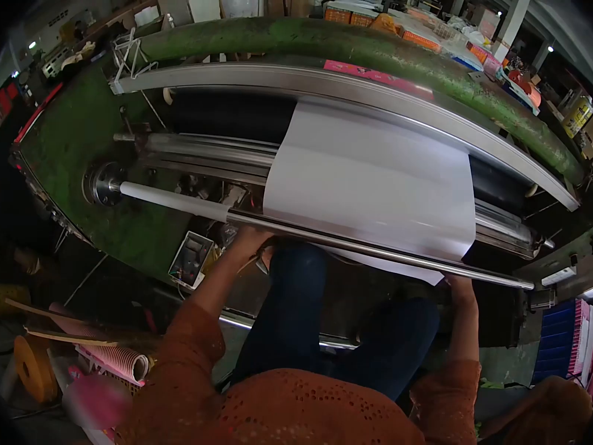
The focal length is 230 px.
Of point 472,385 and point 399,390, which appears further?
point 399,390

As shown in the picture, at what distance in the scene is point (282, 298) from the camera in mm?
484

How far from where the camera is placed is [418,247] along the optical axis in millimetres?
423

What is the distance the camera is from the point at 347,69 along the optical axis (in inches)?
29.49

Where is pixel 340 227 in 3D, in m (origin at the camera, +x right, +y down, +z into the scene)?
(0.086, 0.010, 0.438)

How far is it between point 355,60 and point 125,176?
59.2 centimetres

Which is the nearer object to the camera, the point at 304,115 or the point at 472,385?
the point at 472,385

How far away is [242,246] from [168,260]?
61.0 cm

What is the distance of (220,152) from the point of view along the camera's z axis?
45.3cm

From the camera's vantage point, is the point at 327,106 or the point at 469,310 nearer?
the point at 469,310

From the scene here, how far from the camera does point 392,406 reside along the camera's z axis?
21.2 cm

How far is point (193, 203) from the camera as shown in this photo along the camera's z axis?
1.272ft

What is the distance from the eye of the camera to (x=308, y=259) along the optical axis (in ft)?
1.702

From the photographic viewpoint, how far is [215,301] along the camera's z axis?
37.2cm

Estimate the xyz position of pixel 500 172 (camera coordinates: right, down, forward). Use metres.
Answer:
(0.566, -0.144, 0.429)

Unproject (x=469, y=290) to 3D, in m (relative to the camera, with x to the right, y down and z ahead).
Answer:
(0.366, 0.144, 0.364)

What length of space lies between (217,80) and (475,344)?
722mm

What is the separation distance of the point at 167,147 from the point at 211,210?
24.4 centimetres

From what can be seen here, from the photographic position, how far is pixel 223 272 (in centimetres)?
41.2

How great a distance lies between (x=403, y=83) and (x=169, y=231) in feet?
3.767

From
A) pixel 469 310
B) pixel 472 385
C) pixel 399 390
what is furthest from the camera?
pixel 399 390

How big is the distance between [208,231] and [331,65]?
3.074 feet

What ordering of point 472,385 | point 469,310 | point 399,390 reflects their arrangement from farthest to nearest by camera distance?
1. point 399,390
2. point 469,310
3. point 472,385
